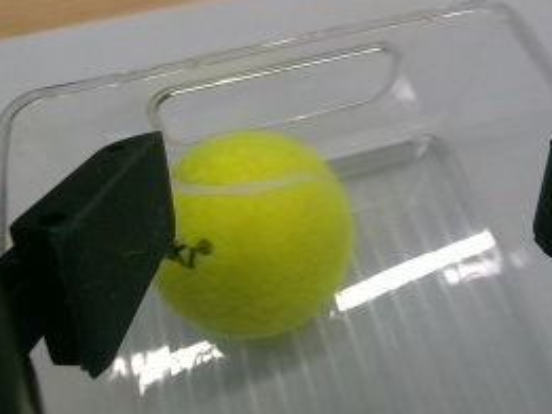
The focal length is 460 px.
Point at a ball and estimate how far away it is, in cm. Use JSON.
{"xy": [261, 233], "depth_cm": 12.8}
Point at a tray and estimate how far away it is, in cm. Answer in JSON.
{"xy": [470, 368], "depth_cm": 16.9}
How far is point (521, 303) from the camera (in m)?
0.181
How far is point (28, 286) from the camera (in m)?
0.067
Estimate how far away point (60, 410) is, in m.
0.153
